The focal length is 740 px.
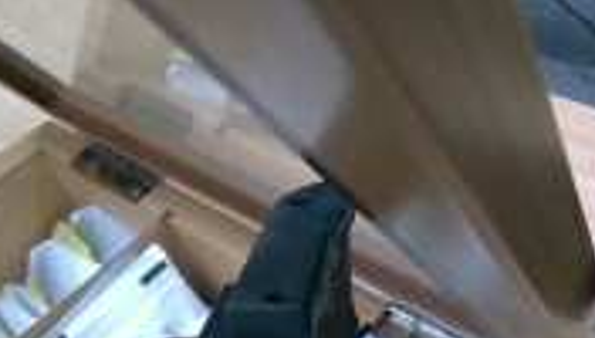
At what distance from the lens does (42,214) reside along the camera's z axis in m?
0.297

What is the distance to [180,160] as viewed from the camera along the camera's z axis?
25.7 cm

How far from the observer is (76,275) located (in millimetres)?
274

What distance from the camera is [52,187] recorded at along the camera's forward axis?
0.972ft

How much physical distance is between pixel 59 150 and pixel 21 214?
2.8 cm

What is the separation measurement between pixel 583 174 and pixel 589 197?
0.017 meters

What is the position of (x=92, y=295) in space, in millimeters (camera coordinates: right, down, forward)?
(-60, 38, 234)

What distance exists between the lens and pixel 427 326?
19.8cm

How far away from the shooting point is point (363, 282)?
0.212 metres

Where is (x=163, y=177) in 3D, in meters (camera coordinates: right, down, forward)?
(-0.044, 0.003, 0.262)

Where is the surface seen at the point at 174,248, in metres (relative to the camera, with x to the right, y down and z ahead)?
(-0.039, 0.026, 0.253)

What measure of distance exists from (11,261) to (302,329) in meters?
0.246

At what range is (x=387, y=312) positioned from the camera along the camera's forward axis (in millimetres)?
205

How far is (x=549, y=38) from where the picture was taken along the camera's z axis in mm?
1460

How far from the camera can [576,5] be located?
1.526 meters

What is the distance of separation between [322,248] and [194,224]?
0.165 metres
